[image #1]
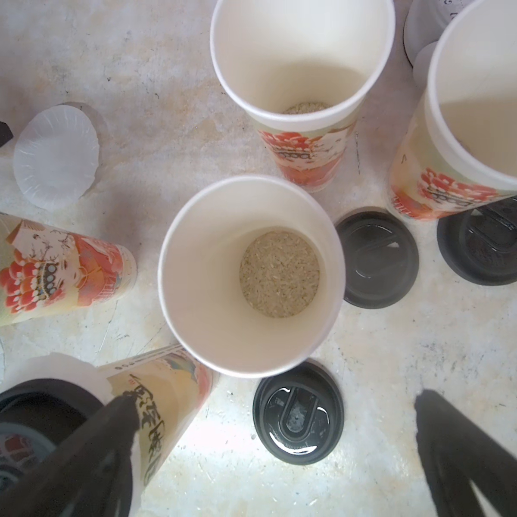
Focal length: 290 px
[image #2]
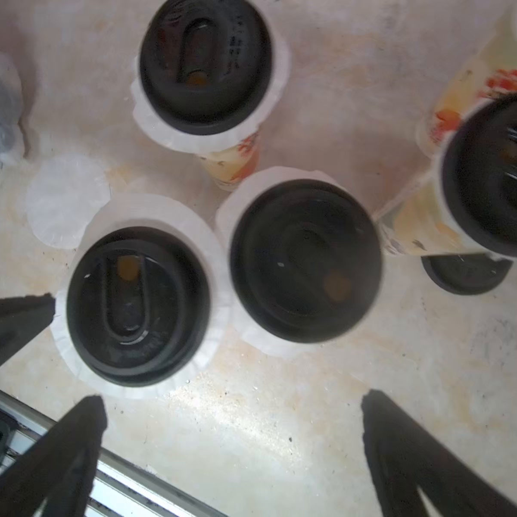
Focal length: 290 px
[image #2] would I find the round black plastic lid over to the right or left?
left

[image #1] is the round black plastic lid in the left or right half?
right

